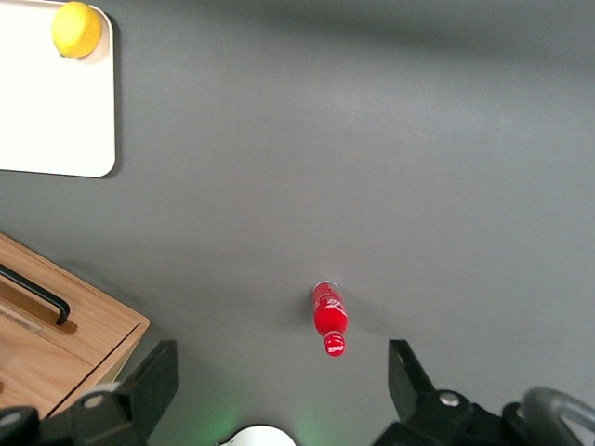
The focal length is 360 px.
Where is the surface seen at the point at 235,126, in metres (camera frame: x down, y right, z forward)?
(-0.162, -0.110, 0.597)

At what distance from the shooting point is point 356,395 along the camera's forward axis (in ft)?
2.29

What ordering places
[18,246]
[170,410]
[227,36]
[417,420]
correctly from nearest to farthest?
[417,420] → [227,36] → [18,246] → [170,410]

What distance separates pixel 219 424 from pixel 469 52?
32.09 inches

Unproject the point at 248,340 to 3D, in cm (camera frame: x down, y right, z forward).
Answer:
(21.9, -9.9, 67.0)

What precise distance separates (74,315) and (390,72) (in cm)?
64.3

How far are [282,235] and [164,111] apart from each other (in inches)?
11.25

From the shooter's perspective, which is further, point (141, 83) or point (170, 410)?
point (170, 410)

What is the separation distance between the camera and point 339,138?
23.79 inches

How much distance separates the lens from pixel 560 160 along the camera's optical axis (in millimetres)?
618

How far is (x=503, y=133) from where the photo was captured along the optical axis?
60.8 centimetres

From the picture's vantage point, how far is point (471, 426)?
0.09 meters

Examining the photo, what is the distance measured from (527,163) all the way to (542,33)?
208mm

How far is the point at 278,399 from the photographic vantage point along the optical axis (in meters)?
0.69

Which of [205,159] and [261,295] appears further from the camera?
[261,295]

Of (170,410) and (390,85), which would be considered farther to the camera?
(170,410)

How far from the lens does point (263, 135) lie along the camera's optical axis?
23.63 inches

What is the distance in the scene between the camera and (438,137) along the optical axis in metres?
0.61

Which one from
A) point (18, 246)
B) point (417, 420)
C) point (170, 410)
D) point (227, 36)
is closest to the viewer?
point (417, 420)

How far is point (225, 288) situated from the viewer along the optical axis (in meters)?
0.65

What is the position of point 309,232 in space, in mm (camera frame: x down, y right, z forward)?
(16, 13, 634)

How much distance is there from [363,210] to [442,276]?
0.19m

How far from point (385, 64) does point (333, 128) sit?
133mm
